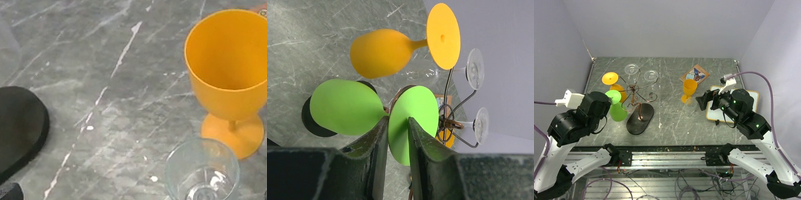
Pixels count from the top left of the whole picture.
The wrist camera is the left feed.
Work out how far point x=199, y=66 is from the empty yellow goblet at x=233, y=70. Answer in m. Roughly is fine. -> ~0.05 m
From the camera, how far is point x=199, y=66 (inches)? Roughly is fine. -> ~15 in
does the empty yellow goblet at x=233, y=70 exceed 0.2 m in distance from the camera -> yep
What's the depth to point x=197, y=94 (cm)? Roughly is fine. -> ~37 cm
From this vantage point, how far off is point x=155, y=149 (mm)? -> ~492 mm
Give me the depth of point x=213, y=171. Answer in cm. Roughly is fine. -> ~43 cm
